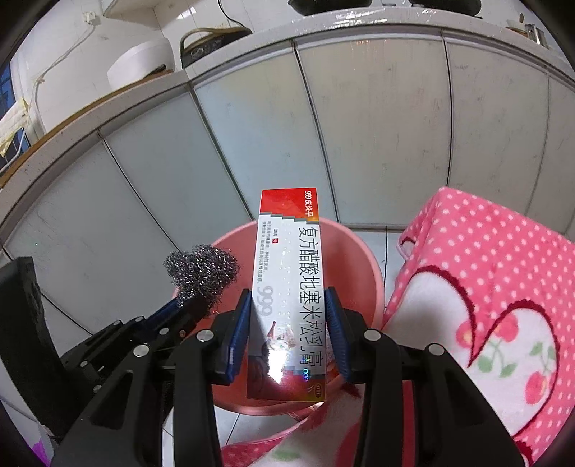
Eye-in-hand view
Depth difference? point (169, 214) vs. point (379, 299).
=> 16.5 inches
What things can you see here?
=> Gripper, printed packet, pink bowl, scouring pad, patterned cloth, tiled wall
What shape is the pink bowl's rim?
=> The rim of the pink bowl is round.
How far back from the lens is point (350, 116)?
=> 20.9 inches
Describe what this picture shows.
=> A black robotic gripper holds a tall printed packet over a pink bowl, with a dark scouring pad to the left, a pink and white patterned cloth to the right and pale tiles behind.
From the camera's point of view, which is nearer: point (464, 165) or the steel wool @ (202, 267)?
=> The steel wool @ (202, 267)
